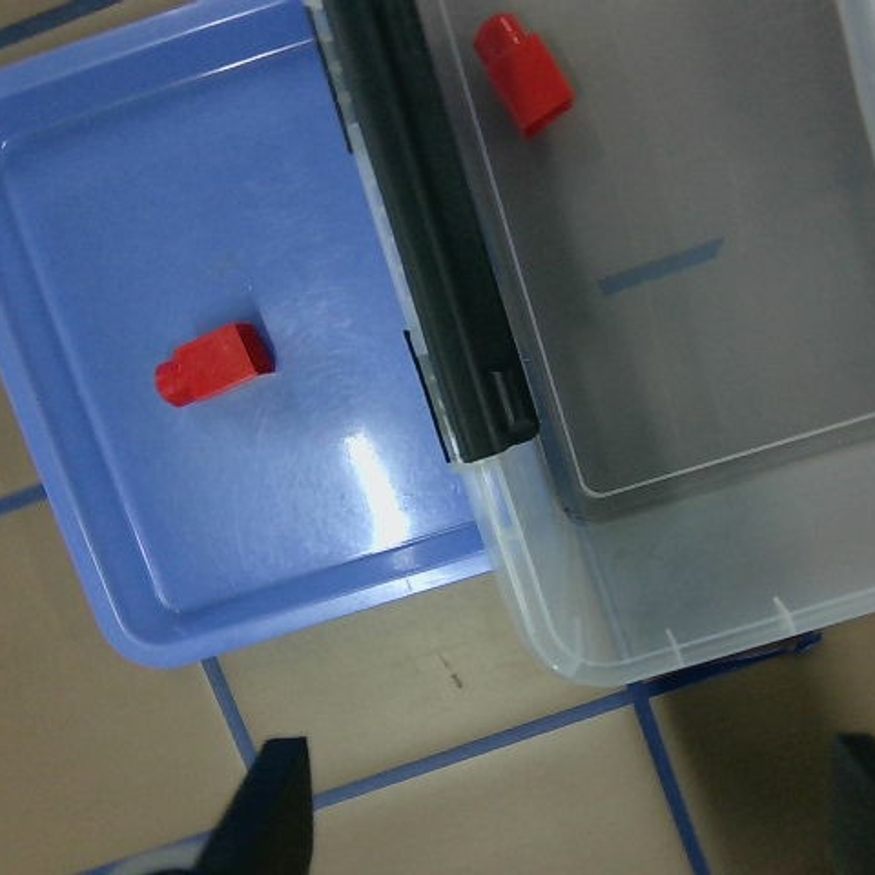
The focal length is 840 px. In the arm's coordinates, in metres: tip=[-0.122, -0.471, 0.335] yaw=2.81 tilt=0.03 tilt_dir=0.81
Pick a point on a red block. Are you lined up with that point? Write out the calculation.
Red block: at (230, 356)
Going straight down, the gripper lands at: (545, 524)
Error right in the image: about -0.167 m
Error up in the image: about 0.063 m
Image right, in the arm's axes = (cos(yaw), sin(yaw)) = (cos(2.81), sin(2.81)) = (-0.946, 0.326)
Image up, in the arm's axes = (-sin(yaw), cos(yaw)) = (-0.326, -0.946)
Move = error right * image right + error up * image up = -0.167 * (-0.946, 0.326) + 0.063 * (-0.326, -0.946) = (0.137, -0.114) m
Goal = tip + move = (-0.122, -0.471) + (0.137, -0.114) = (0.015, -0.585) m
Distance to move = sqrt(0.137^2 + (-0.114)^2) = 0.178 m
Lined up (within 0.02 m)? 0.178 >= 0.02, so no
